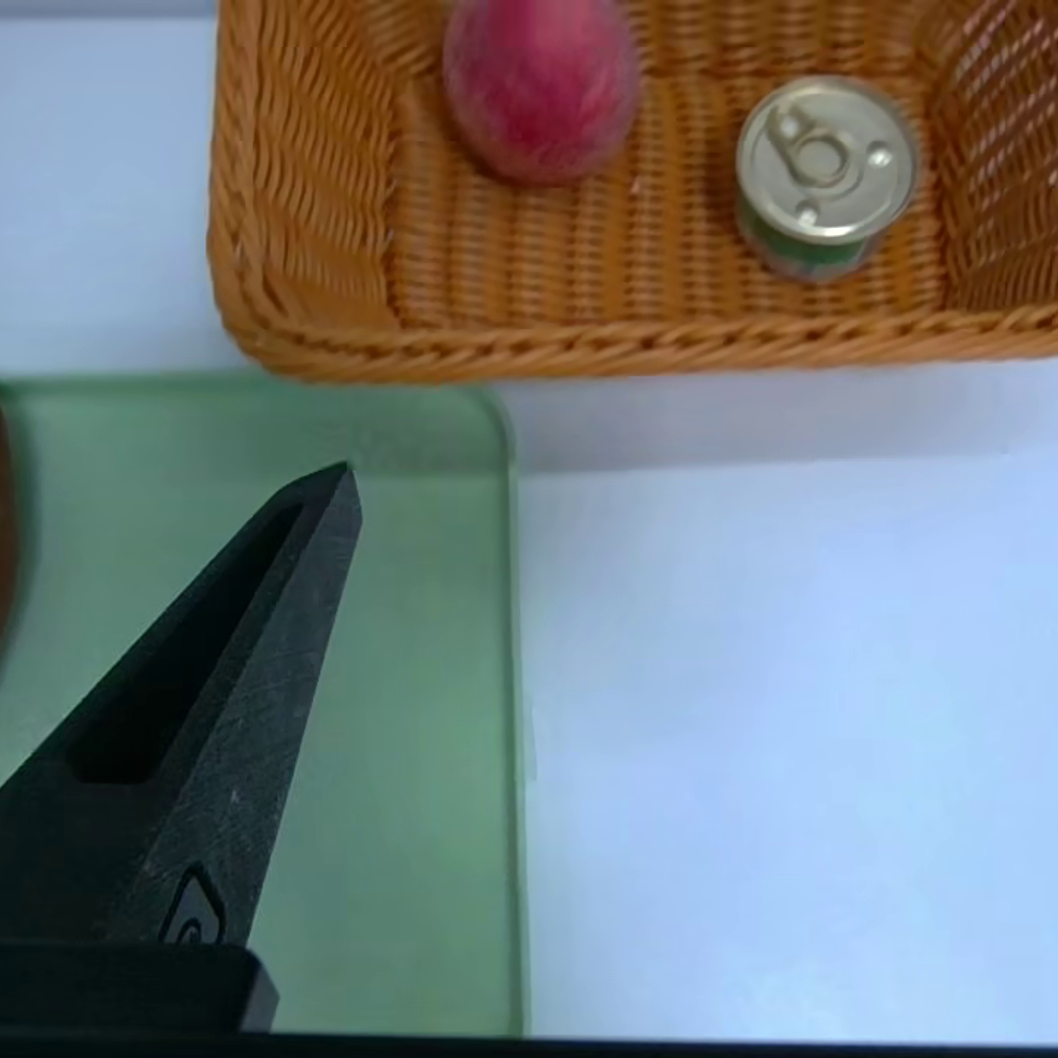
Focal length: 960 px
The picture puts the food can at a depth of 34.7 centimetres.
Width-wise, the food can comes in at 6.4 centimetres.
